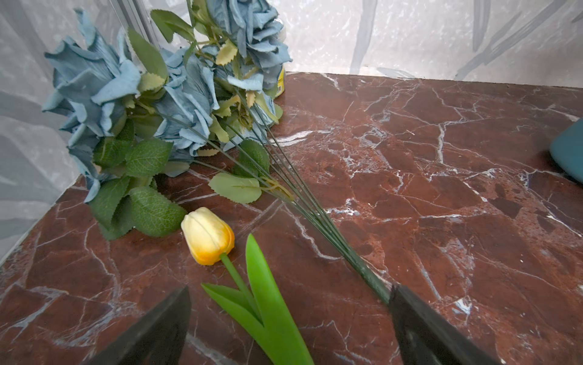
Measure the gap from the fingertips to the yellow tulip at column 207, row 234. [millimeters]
From the fingertips, the distance to the yellow tulip at column 207, row 234 comes to 84 millimeters.
